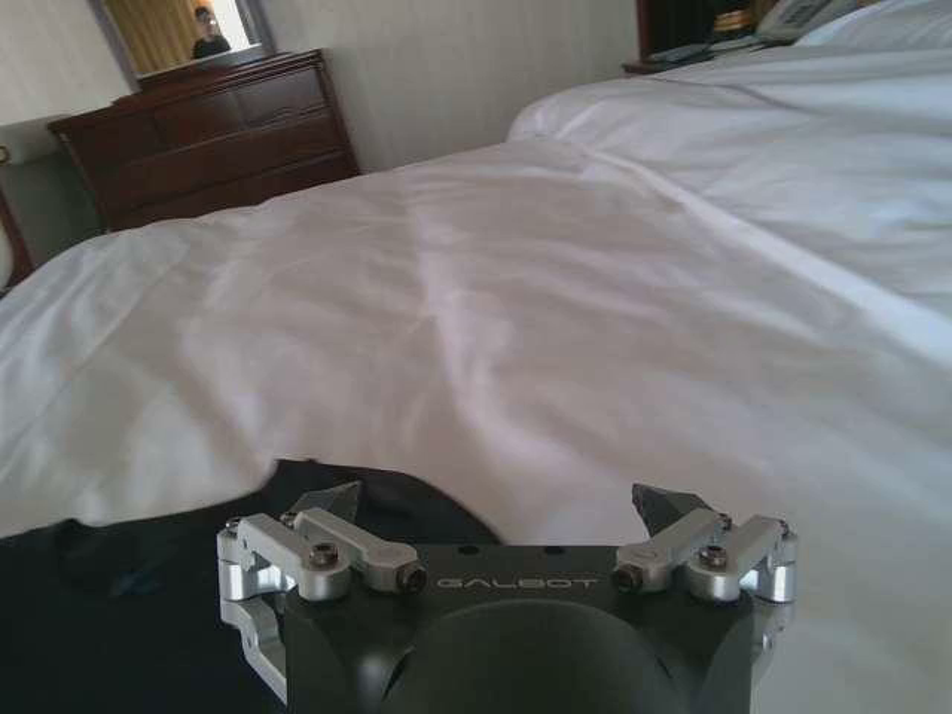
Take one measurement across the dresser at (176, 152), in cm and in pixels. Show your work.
Real span ≈ 113.8 cm
Edge pixels: (84, 178), (337, 107)
Apparent span = √((337 - 84)² + (178 - 107)²) = 263 px
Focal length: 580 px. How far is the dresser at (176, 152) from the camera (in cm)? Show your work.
Depth = focal length · real span / apparent span = 580 · 113.8 / 263 = 251.0 cm
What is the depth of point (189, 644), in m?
0.286
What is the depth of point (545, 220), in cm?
70.4
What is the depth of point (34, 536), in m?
0.386
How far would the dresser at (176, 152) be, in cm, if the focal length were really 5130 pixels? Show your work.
Depth = focal length · real span / apparent span = 5130 · 113.8 / 263 = 2219.7 cm
